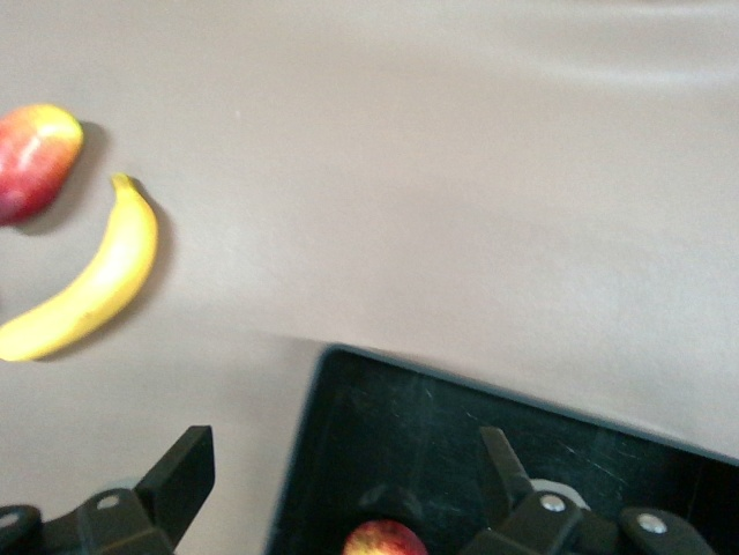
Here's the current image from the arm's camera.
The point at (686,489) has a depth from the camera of 35.5 cm.
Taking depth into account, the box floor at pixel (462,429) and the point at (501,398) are 4.1 cm apart.
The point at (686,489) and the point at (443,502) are 19.4 cm apart.
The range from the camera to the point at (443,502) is 36.7 cm.
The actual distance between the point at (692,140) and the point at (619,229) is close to 9.7 cm.
